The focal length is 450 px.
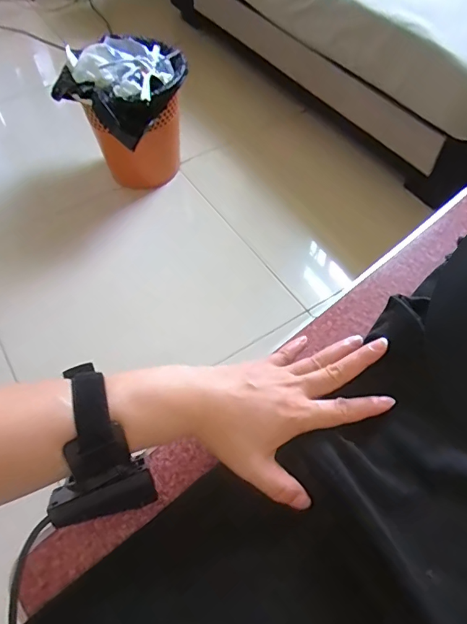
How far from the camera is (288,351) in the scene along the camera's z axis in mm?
380

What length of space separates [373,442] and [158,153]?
93.9 centimetres

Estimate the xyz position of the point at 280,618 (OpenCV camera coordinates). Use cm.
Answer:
(3.0, 19.5, 29.2)

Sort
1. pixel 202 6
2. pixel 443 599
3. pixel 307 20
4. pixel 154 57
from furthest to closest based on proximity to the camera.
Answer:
pixel 202 6, pixel 307 20, pixel 154 57, pixel 443 599

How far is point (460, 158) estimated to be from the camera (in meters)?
1.013

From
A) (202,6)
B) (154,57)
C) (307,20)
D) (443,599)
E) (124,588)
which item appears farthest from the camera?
(202,6)

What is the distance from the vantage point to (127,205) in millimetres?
1175

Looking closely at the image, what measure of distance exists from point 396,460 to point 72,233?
3.328ft

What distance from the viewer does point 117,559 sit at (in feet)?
1.047

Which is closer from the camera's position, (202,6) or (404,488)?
(404,488)

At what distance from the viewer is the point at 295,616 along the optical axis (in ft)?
0.954

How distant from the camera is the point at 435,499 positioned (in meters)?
0.305

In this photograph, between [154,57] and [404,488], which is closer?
[404,488]

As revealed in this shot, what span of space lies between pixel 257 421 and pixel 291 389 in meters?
0.037

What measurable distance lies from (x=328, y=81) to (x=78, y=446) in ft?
4.453

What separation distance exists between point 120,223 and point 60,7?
0.938 m

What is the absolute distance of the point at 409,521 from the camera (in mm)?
299

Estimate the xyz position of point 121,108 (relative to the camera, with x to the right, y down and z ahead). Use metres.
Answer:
(-0.234, -0.425, 0.945)

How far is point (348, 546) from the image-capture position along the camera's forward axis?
0.980 ft

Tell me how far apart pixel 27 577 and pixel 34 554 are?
0.047ft

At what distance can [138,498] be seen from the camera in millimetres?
319

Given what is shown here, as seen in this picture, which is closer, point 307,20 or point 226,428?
point 226,428

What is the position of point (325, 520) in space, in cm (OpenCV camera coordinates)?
(6.2, 14.0, 30.6)
